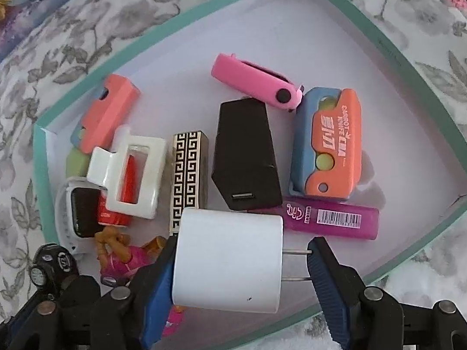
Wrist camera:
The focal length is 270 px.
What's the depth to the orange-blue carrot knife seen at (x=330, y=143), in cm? 14
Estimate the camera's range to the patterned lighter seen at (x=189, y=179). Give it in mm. 160
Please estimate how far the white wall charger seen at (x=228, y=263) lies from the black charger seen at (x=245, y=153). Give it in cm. 5
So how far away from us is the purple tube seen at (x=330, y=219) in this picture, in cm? 14
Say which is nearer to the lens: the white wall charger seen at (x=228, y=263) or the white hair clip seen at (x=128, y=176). white wall charger
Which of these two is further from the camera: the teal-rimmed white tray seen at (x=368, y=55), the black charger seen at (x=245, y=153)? teal-rimmed white tray
